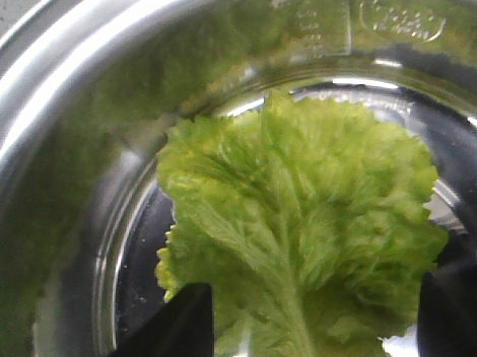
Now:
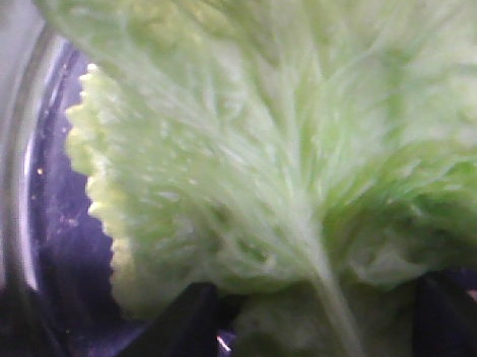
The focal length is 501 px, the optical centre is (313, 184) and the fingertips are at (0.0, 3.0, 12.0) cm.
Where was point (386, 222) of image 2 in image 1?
[343, 306]
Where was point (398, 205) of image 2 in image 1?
[350, 294]
